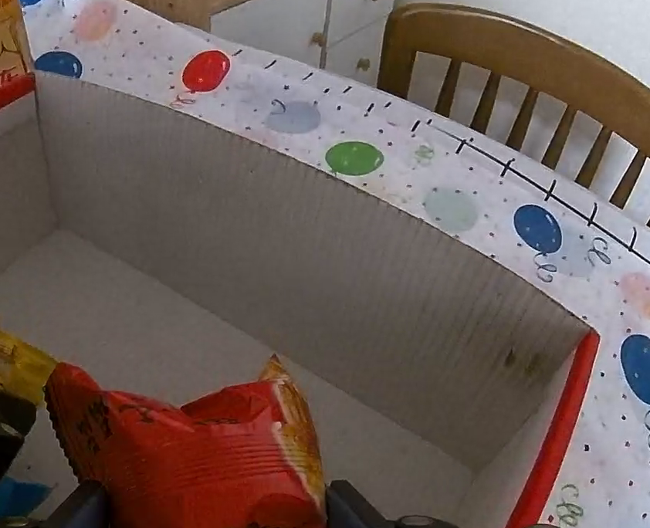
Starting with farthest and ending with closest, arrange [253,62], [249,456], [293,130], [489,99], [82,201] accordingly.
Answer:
[489,99] > [253,62] > [293,130] > [82,201] > [249,456]

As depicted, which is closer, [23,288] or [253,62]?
[23,288]

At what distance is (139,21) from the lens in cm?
46.4

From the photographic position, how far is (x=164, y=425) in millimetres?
128

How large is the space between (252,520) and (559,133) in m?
0.726

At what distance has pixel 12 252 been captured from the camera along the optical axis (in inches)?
11.50

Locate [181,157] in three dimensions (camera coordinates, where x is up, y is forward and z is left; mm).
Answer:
(47, 243, 60)

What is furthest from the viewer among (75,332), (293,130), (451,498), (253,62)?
(253,62)

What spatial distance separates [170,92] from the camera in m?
0.452

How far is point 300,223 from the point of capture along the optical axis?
0.229 meters

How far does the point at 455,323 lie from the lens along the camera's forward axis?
0.213 meters

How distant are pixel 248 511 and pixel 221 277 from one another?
163 millimetres

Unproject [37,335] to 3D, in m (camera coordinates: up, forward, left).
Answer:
(-0.034, 0.266, 0.145)

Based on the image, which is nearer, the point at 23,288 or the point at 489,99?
the point at 23,288

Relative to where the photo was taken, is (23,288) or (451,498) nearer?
(451,498)

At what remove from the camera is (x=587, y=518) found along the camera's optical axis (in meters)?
0.245

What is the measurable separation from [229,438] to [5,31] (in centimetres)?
29.7

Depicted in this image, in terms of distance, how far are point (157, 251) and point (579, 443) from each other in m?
0.242

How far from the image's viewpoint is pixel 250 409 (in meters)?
0.138

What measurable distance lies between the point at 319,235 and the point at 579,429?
17.8cm

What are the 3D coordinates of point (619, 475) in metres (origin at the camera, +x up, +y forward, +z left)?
(-0.102, 0.265, -0.162)

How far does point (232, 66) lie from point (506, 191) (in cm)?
24.2

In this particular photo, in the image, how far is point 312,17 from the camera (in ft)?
2.494
